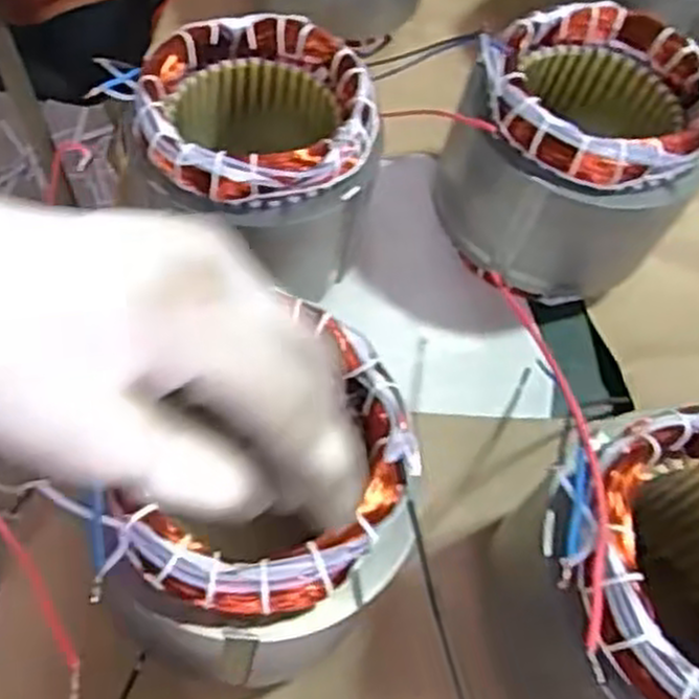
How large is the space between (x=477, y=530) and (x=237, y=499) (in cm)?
34.0

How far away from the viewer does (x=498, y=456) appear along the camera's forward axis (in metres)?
0.56

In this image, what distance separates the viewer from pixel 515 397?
22.63 inches

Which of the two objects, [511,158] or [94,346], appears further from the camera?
[511,158]

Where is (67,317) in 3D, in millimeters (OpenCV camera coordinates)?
(-70, -8, 197)

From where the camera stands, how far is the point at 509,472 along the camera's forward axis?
55.2 cm

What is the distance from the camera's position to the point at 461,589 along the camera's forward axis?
0.52 m

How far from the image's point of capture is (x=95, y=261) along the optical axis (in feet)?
0.66

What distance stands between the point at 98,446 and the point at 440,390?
0.39 m

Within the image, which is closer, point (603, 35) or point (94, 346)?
point (94, 346)

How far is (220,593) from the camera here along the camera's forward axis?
0.33m

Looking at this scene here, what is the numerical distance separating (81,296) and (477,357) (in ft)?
1.37

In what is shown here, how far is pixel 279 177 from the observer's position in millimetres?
437

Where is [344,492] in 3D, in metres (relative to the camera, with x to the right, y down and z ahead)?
(-0.002, 0.035, 0.218)

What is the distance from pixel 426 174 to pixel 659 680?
1.318 ft

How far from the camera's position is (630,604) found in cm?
35.5

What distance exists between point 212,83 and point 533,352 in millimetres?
285

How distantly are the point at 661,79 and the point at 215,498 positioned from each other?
46.7 centimetres

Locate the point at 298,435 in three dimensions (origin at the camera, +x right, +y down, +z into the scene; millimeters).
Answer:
(-13, 20, 205)

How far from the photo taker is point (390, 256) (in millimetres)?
647
